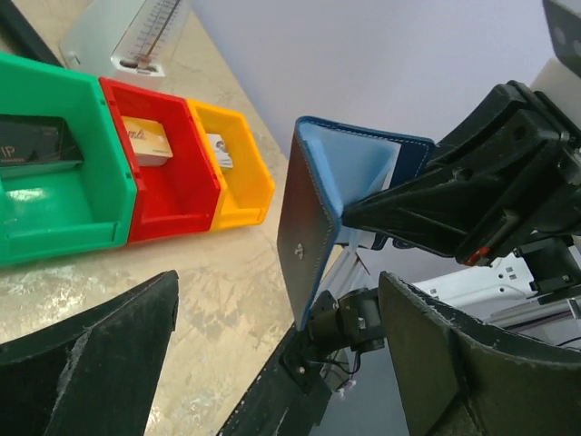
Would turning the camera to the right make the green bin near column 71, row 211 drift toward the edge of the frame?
yes

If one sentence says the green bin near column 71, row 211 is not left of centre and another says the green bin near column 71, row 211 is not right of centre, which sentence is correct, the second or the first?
the second

